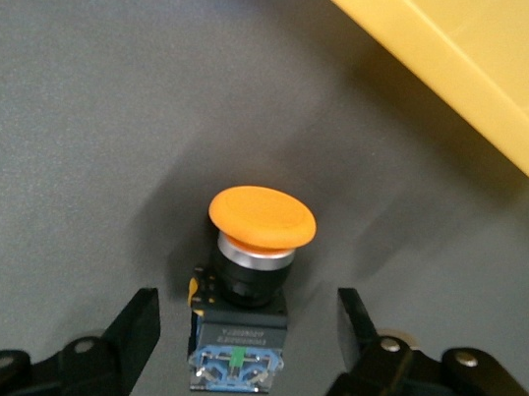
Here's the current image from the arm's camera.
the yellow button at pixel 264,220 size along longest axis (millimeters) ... 39
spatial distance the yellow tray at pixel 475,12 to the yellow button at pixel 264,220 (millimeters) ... 113
